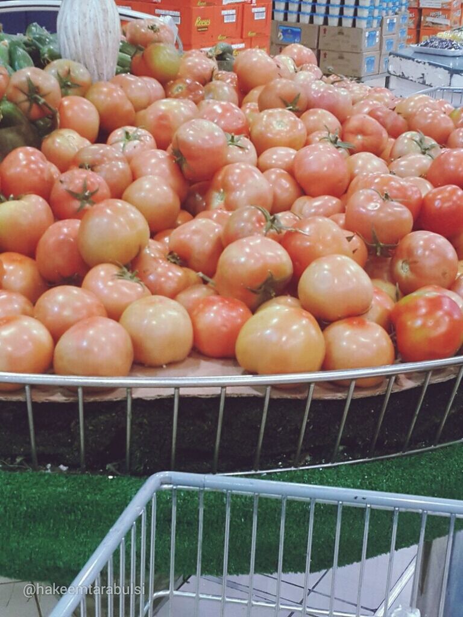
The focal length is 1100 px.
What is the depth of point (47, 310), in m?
1.18
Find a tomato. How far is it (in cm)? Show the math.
Location: (281, 341)
Edges: (236, 344), (324, 340)
Apparent size = sqrt((324 - 236)^2 + (344 - 340)^2) = 88 px
Actual size ≈ 9.0 cm
Distance from the camera = focal length * actual size / apparent size = 1100 * 9.0 / 88 = 112.5 cm
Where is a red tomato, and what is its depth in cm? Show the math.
Location: (94, 350)
Edges: (54, 353), (131, 346)
Apparent size = sqrt((131 - 54)^2 + (353 - 346)^2) = 77 px
Actual size ≈ 7.9 cm
Distance from the camera = focal length * actual size / apparent size = 1100 * 7.9 / 77 = 112.9 cm
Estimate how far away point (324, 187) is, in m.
1.47
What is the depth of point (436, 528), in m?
1.19
